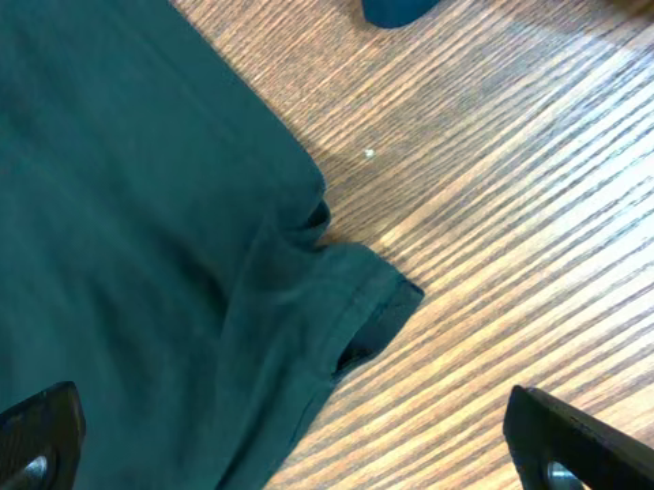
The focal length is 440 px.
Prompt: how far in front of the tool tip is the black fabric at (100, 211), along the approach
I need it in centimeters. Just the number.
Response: 9.4

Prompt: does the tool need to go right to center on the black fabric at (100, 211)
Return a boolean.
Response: False

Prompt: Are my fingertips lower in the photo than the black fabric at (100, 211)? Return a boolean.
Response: True

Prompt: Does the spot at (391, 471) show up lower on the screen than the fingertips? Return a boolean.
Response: True

